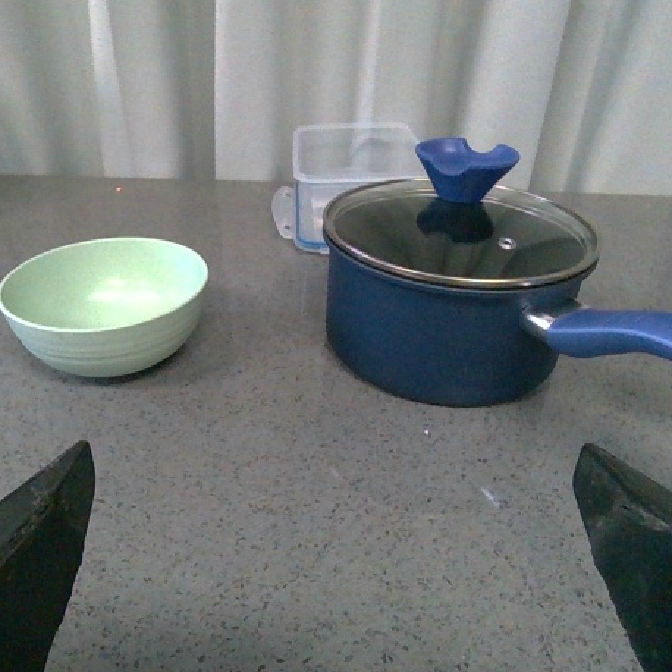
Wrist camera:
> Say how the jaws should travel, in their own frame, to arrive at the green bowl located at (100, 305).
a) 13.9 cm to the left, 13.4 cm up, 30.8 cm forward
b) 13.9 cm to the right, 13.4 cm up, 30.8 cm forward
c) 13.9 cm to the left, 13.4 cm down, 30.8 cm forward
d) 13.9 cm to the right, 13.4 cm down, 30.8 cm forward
c
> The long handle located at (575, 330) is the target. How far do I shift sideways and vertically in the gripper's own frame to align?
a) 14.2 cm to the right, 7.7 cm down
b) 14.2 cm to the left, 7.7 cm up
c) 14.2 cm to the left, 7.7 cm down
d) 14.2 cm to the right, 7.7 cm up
a
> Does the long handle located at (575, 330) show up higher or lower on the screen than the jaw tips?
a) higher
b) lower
a
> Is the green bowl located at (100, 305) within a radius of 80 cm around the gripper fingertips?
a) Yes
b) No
a
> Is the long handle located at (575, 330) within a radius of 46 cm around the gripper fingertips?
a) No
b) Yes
b
